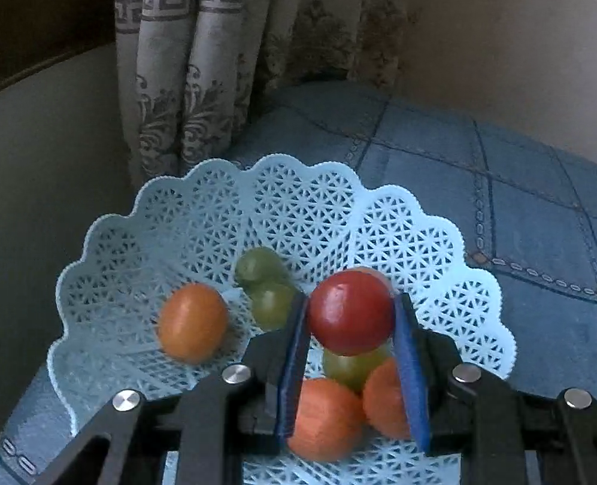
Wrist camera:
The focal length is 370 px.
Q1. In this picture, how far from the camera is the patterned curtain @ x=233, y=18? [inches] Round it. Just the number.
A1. 8

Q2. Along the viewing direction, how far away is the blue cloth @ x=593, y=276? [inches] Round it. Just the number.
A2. 10

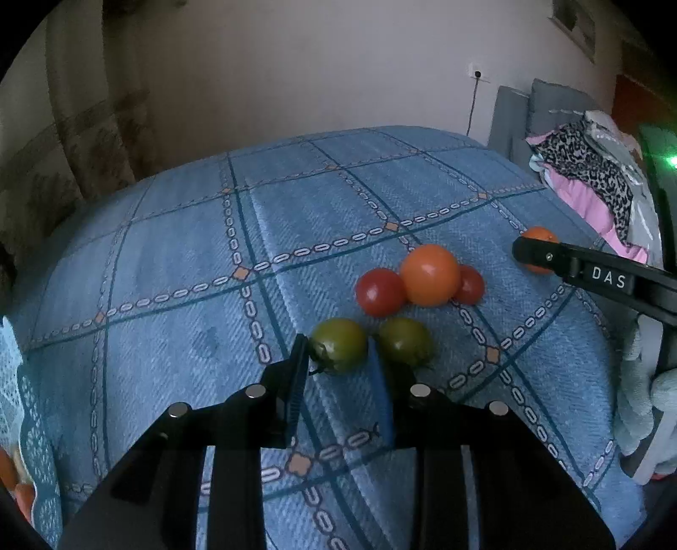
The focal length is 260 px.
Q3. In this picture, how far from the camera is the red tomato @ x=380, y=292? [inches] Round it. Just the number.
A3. 6

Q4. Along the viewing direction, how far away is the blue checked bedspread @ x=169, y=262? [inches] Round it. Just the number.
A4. 7

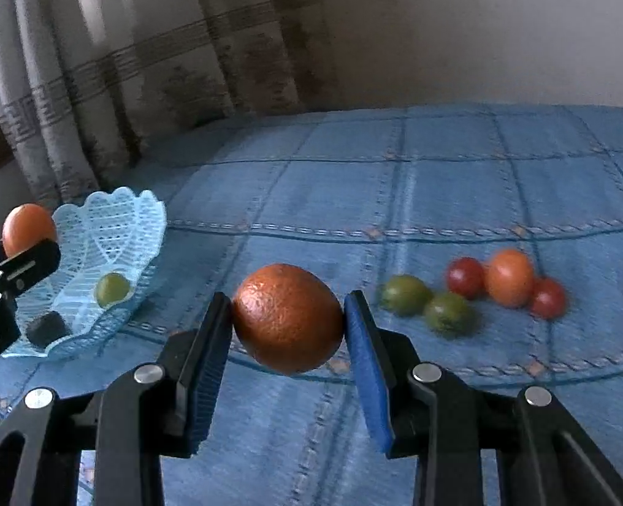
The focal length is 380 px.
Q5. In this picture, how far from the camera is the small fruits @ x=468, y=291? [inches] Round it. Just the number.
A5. 10

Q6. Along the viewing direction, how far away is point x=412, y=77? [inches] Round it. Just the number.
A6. 42

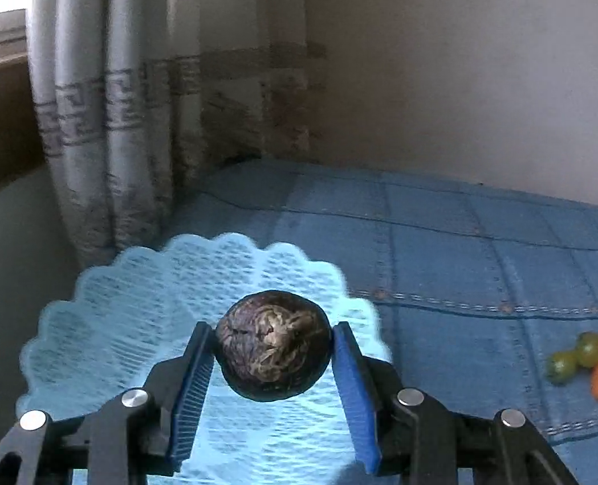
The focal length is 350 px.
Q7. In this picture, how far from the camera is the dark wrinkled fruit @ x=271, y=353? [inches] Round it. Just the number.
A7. 4

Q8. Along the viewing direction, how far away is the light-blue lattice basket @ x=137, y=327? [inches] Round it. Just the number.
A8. 9

